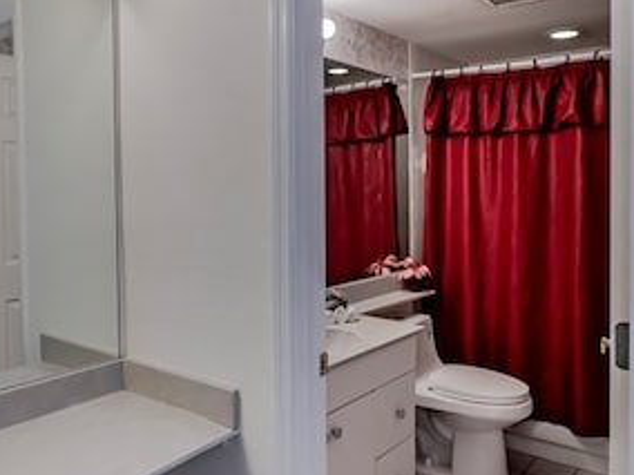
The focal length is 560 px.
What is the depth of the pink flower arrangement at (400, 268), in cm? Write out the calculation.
Edge pixels: (370, 263), (433, 283)
Real size ≈ 34.9 cm
Apparent size = sqrt((433 - 370)^2 + (283 - 263)^2) = 66 px
Distance = focal length * real size / apparent size = 560 * 34.9 / 66 = 296.1 cm
